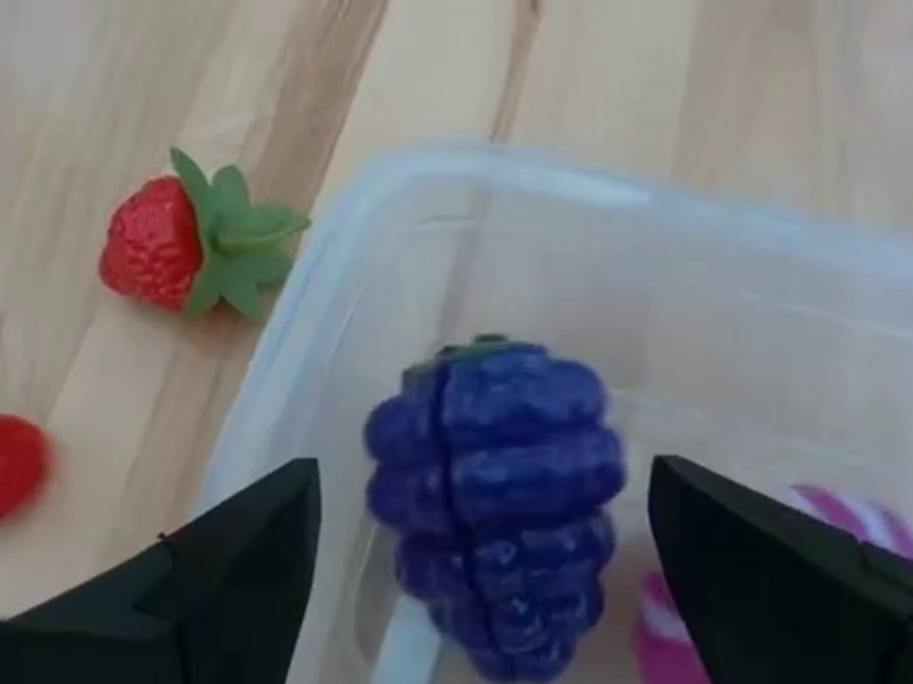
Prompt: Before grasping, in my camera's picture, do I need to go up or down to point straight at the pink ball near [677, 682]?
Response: Down.

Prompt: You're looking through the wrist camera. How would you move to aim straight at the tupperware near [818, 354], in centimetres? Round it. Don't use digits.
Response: Nine centimetres to the right, zero centimetres up.

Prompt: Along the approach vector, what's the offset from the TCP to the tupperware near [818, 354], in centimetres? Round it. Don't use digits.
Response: Six centimetres.

